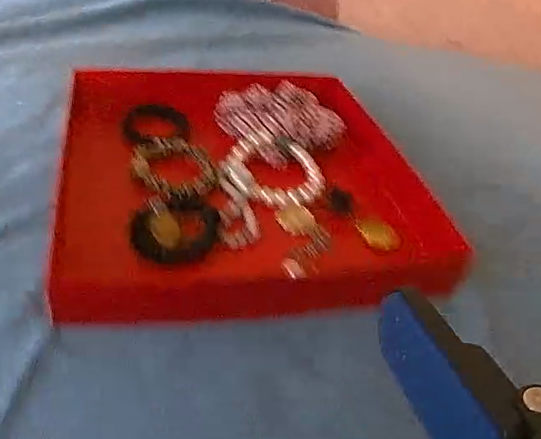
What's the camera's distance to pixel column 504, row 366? around 0.266 m
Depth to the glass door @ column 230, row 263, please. not visible
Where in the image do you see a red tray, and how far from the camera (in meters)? column 89, row 260, 0.278 m
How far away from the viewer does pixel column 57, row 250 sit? around 0.253 m
